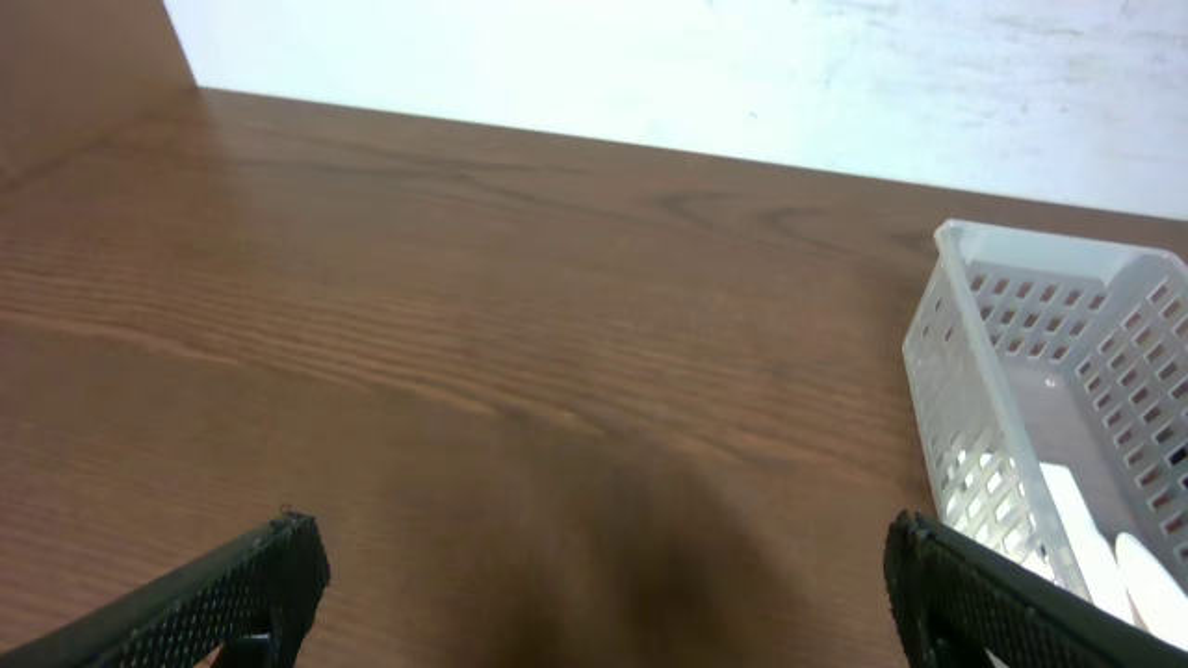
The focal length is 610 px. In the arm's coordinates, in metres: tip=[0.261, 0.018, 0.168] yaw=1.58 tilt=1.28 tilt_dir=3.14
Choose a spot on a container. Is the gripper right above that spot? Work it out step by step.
Container: at (1045, 344)
Spot straight below the gripper: below the picture
Error right in the picture: about 0.294 m
Error up in the picture: about 0.230 m
Picture right, in the arm's axes = (cos(yaw), sin(yaw)) = (cos(1.58), sin(1.58)) = (-0.009, 1.000)
Picture up, in the arm's axes = (-sin(yaw), cos(yaw)) = (-1.000, -0.009)
Move = error right * picture right + error up * picture up = 0.294 * (-0.009, 1.000) + 0.230 * (-1.000, -0.009) = (-0.233, 0.292) m
Target = tip + move = (0.261, 0.018) + (-0.233, 0.292) = (0.028, 0.310) m
Length of the move = sqrt((-0.233)^2 + 0.292^2) = 0.374 m
Lined up (within 0.02 m)? 0.374 >= 0.02, so no
